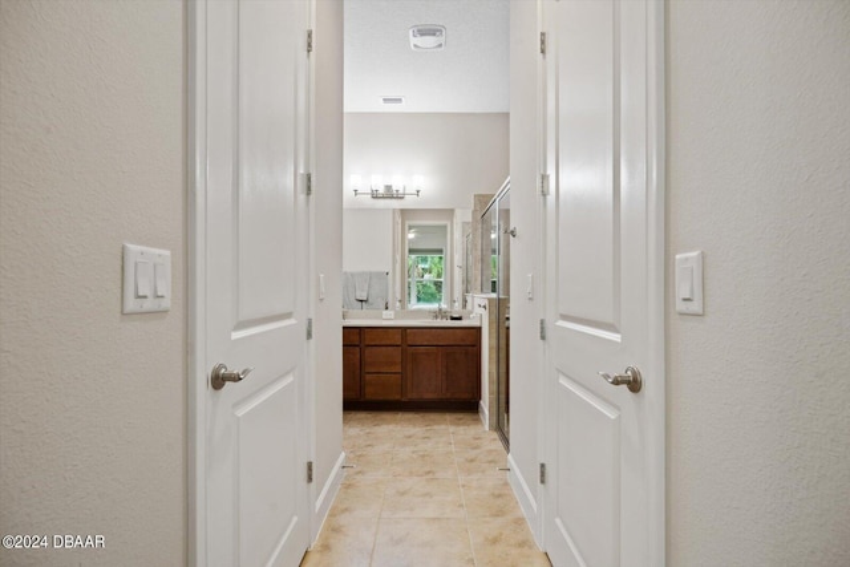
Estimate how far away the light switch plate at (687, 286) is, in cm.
86.8
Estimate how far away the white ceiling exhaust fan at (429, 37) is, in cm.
305.7
